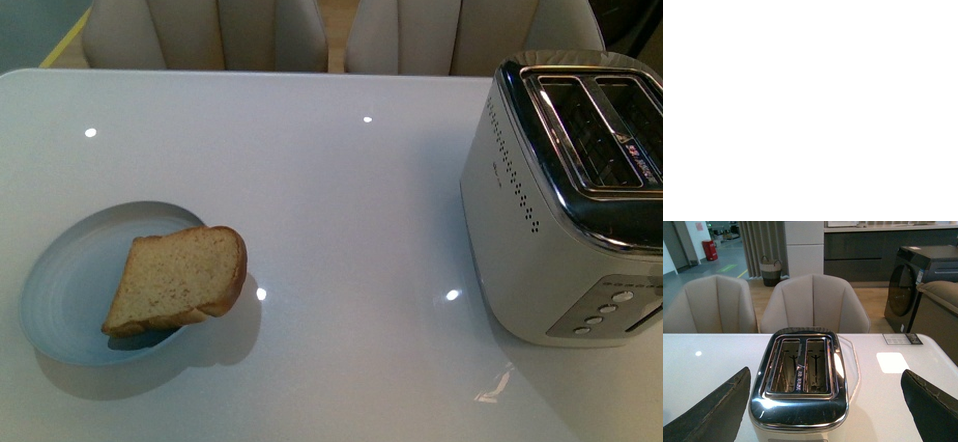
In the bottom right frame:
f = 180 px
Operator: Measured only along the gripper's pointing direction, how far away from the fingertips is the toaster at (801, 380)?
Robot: 149 millimeters along the approach axis.
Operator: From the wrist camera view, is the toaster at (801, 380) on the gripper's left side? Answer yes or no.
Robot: Yes
